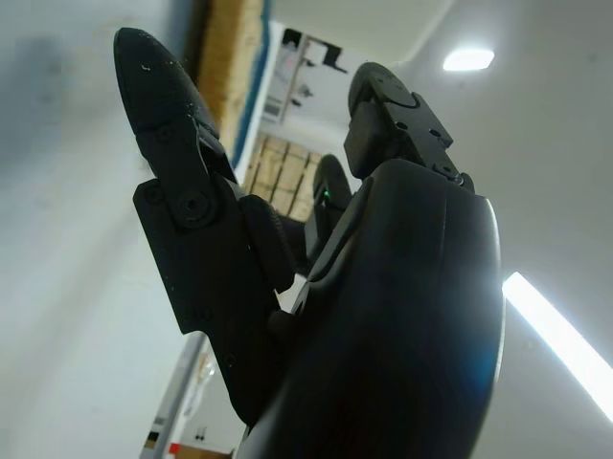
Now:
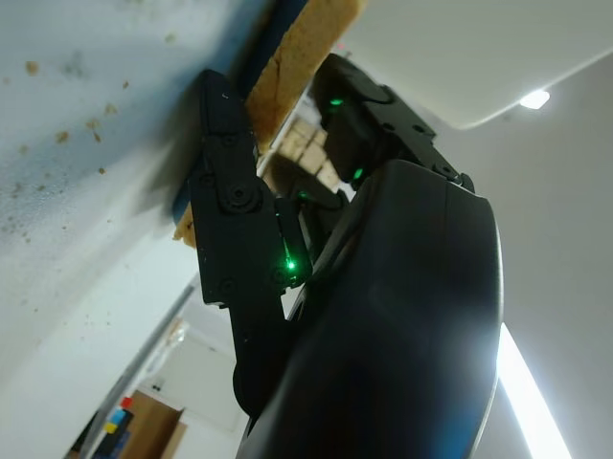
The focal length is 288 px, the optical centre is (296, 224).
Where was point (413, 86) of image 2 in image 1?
[356, 38]
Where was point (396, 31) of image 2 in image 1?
out of view
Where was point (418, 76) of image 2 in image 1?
[357, 27]
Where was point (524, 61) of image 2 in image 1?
out of view
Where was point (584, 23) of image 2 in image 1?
out of view
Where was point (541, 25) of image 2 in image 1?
out of view
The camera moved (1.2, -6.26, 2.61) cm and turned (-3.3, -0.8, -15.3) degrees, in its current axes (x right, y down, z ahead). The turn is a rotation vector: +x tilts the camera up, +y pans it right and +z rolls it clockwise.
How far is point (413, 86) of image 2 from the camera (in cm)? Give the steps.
In image 1: (356, 38)
Lens distortion: small
Corrected for the turn = (356, 38) rotated by (3.3, 0.8, 15.3) degrees = (414, 37)
Parallax in y = 37 − 86 = -49 px
Pixels from centre = 37 − 224 = -187 px
Depth = (focal length × move down − pixels from centre × move ahead) / parallax = (288 × (-6.26) − (-187) × 2.61) / (-49) = (-1802.88 − (-488.07)) / (-49) = -1314.81 / (-49) = 26.8 cm
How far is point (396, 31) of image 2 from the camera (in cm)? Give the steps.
In image 1: out of view, so can't triangulate
Depth by eye ≈ 23.0 cm
